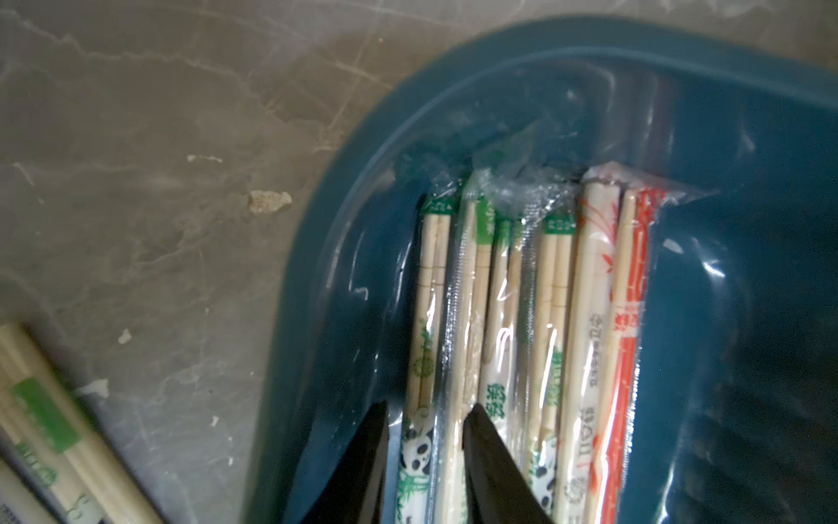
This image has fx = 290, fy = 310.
**Tell the distance of the fingers tips to the shallow teal-blue plastic storage box located at column 726, row 293. Answer in a sentence.**
That's about 125 mm.

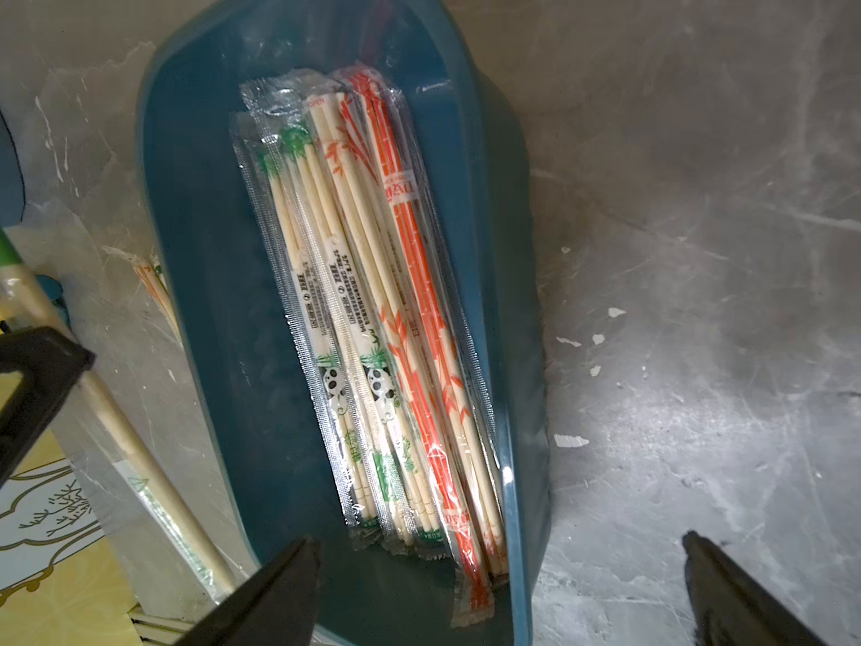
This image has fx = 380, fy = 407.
**Tell the distance of the fingers tips to the shallow teal-blue plastic storage box located at column 385, row 598. Answer in a sentence.**
That's about 138 mm.

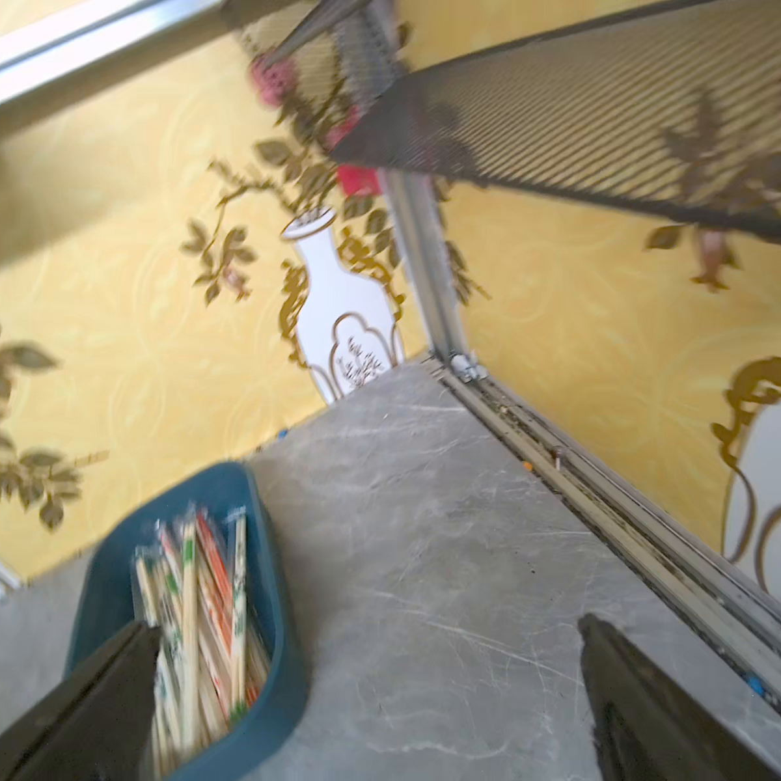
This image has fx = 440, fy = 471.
**Tell the distance of the fingers tips to the shallow teal-blue plastic storage box located at column 221, row 489. Answer in a sentence.**
That's about 395 mm.

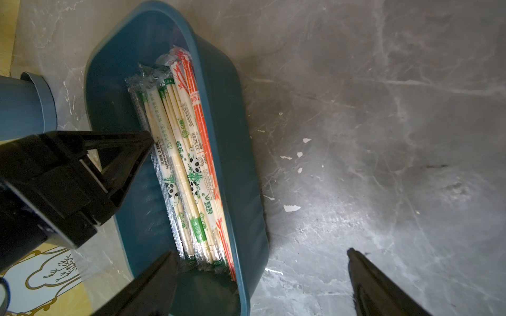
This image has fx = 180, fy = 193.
**Tell the distance of the fingers tips to the shallow teal-blue plastic storage box located at column 130, row 42. Answer in a sentence.**
That's about 184 mm.

